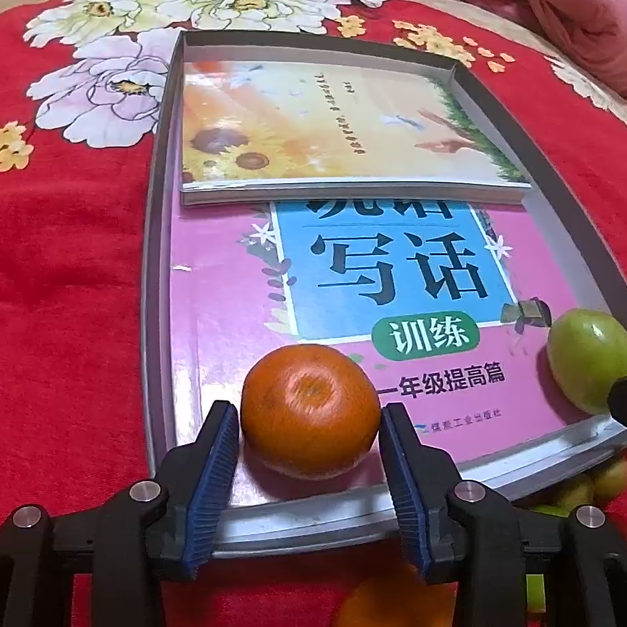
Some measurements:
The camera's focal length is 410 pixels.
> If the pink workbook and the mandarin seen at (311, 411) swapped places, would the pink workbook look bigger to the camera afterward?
Yes.
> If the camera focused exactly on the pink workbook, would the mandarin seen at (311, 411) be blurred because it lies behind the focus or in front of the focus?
In front of the focus.
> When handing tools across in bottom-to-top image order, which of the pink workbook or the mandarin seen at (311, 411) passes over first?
The mandarin.
